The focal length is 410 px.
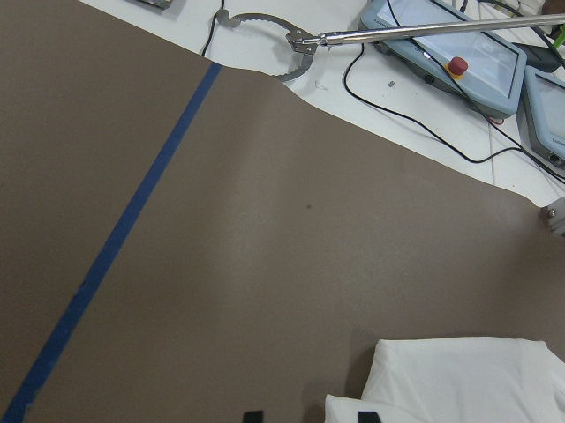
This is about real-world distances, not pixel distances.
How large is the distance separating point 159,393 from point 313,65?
510 millimetres

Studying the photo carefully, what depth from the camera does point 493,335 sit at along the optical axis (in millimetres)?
331

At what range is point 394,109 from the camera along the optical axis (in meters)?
0.619

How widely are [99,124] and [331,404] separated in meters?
0.258

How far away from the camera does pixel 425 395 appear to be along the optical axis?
0.931 feet

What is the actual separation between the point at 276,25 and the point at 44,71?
0.399m

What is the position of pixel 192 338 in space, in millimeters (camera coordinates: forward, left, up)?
(254, 56, -77)

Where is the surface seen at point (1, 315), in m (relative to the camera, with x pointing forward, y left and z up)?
(0.226, 0.156, -0.057)

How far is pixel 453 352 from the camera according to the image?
0.310 meters

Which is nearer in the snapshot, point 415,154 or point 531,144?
point 415,154

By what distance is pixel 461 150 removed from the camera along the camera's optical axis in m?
0.623

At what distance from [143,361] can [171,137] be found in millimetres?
172

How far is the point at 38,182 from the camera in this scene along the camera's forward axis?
0.893 feet

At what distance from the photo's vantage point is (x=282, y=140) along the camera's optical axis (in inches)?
14.36

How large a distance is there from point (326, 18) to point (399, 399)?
0.610m

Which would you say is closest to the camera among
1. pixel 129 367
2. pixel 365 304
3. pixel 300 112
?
pixel 129 367

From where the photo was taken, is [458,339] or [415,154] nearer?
[458,339]

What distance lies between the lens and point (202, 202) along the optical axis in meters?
0.306

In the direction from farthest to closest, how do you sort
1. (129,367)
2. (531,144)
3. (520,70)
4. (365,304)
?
(520,70) → (531,144) → (365,304) → (129,367)

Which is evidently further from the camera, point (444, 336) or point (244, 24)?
point (244, 24)

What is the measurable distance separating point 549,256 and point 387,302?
0.204 metres

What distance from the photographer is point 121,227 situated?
0.275 m

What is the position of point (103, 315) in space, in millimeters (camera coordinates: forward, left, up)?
(244, 107, -60)
